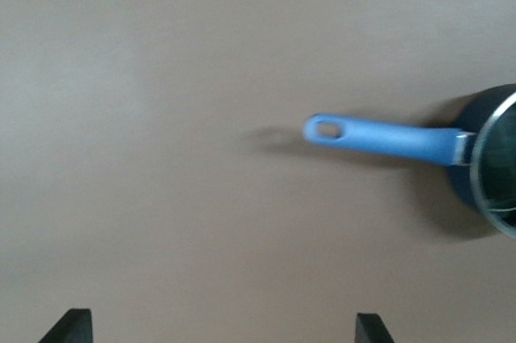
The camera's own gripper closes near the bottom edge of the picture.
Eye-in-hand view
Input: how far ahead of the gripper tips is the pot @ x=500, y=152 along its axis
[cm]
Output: About 31.3 centimetres.
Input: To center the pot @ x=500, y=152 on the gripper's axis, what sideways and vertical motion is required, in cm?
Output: Shift 27.3 centimetres right and 5.3 centimetres up.
